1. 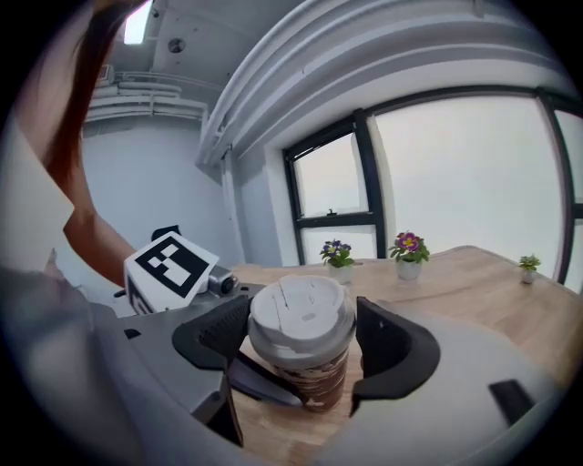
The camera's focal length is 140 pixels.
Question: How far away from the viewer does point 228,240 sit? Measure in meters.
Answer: 1.98

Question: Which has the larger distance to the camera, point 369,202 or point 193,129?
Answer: point 193,129

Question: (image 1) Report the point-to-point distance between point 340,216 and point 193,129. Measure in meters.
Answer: 2.50

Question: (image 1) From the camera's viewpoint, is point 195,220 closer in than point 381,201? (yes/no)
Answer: No.

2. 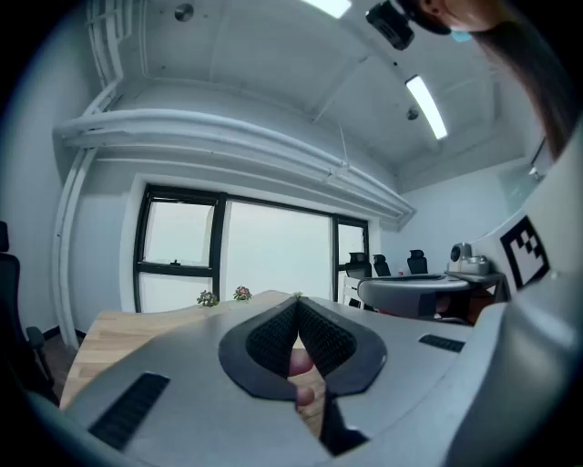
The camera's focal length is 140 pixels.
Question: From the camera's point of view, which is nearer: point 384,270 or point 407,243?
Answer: point 384,270

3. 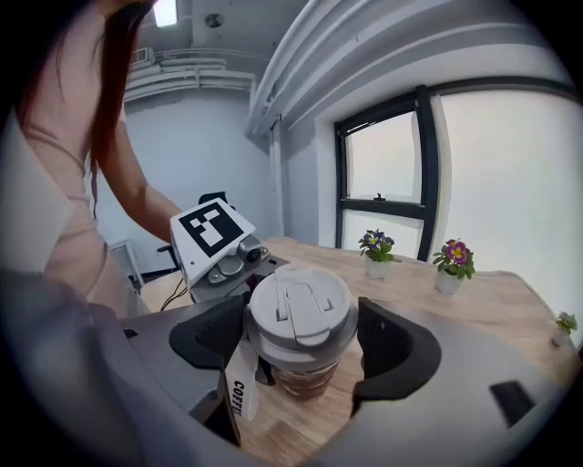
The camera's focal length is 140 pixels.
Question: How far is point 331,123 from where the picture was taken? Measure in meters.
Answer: 1.20

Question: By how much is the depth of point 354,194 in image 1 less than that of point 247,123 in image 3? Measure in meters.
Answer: 0.35

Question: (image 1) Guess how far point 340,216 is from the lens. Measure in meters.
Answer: 1.22

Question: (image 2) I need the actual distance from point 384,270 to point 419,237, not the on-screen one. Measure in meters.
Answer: 1.31

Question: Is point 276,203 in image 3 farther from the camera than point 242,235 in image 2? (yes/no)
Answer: Yes.

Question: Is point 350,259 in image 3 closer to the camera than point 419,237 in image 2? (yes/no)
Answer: Yes.

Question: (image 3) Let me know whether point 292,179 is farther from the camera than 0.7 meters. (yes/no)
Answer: Yes.

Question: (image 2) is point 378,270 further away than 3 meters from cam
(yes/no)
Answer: No.

